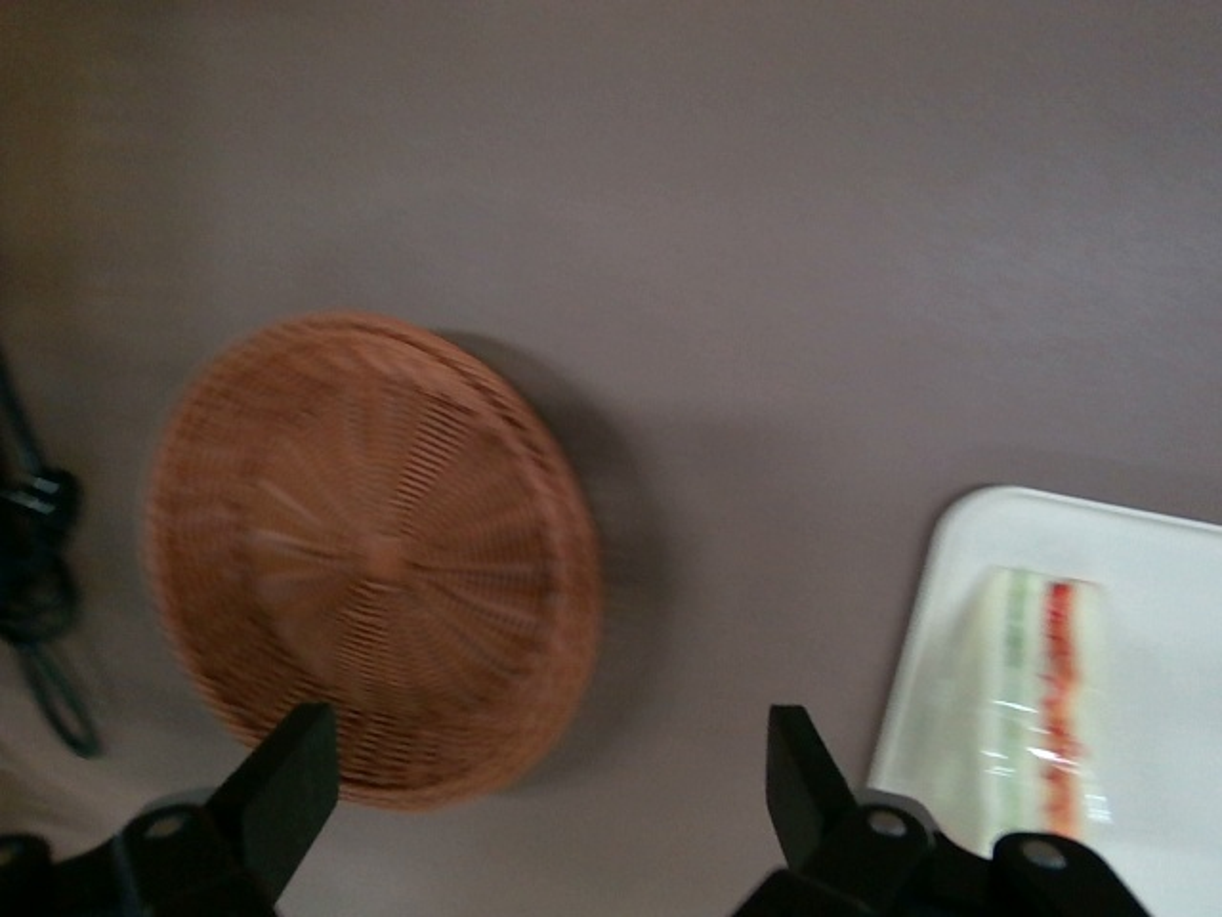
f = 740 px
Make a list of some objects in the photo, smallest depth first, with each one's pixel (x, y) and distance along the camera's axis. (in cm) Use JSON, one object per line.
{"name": "white tray", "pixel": [1159, 761], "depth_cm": 36.8}
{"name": "wrapped sandwich", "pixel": [1020, 738], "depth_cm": 38.3}
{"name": "brown wicker basket", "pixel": [356, 512], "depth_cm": 46.3}

